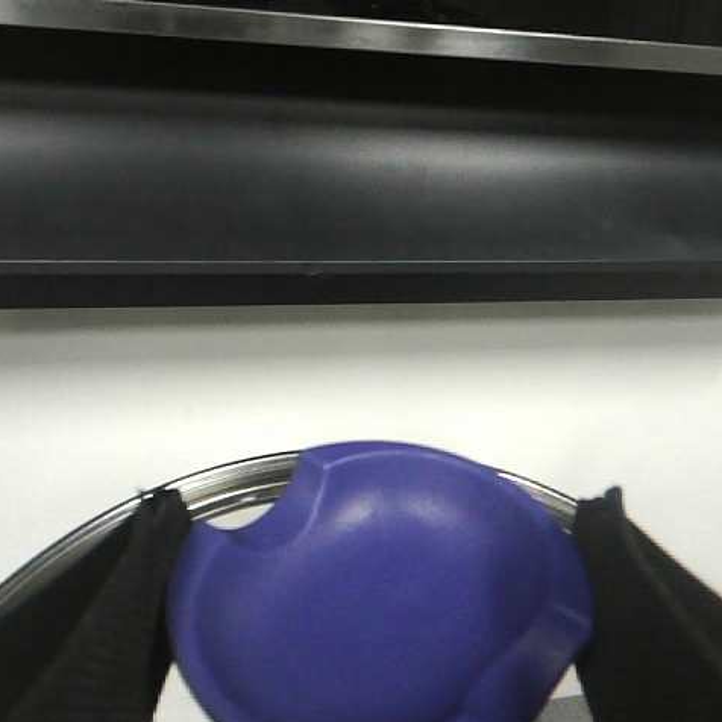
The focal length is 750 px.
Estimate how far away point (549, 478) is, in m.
0.491
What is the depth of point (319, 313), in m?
0.428
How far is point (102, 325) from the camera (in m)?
0.400
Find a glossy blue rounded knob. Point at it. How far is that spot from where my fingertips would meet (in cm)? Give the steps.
Where the fingertips would meet: at (382, 546), depth: about 11.6 cm
Glossy blue rounded knob: at (405, 592), depth: about 10.8 cm
Ahead = object depth - fingertip depth = 10.8 - 11.6 = -0.8 cm
Right of the fingertips: about 0.3 cm
Down from the fingertips: about 0.4 cm
Total distance = sqrt(ahead^2 + right^2 + down^2) = sqrt((-0.8)^2 + 0.3^2 + 0.4^2) = 0.9 cm
